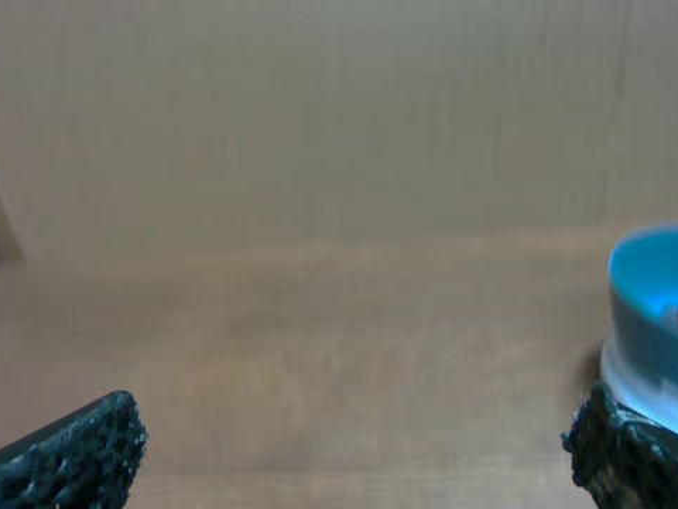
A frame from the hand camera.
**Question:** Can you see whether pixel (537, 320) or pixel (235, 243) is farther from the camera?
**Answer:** Pixel (235, 243), by depth.

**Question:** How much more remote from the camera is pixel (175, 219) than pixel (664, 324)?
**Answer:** It's 40.3 centimetres deeper.

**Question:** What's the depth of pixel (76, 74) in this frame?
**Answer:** The camera is 56.3 centimetres from pixel (76, 74).

